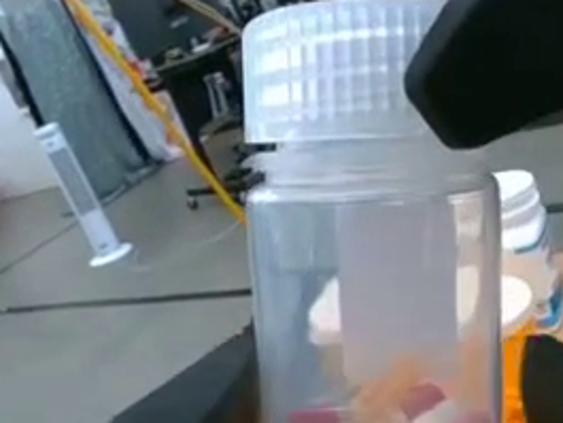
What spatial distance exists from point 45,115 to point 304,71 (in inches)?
170.52

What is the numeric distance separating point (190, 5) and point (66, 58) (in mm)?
810

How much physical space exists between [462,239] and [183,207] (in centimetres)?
486.2

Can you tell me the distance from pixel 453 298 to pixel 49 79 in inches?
173.44

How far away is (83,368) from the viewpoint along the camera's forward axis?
304.7 centimetres

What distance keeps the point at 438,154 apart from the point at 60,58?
447.1 cm

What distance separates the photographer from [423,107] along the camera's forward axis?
7.4 centimetres

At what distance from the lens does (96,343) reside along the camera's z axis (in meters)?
3.252

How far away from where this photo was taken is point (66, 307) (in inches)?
154.37

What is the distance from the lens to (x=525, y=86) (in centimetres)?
7.5

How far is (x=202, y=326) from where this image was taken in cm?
300.0

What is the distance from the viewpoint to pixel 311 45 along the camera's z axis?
8.0 cm

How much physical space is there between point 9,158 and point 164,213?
4.720 feet

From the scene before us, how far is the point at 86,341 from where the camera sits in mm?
3326

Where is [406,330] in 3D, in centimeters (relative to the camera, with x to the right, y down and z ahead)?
(1.5, 1.5, 8.3)

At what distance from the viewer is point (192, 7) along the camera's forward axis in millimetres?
4320

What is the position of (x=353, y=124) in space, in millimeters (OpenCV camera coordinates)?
(9, -10, 81)

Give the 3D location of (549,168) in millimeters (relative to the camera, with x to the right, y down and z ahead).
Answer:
(1231, -195, 3099)
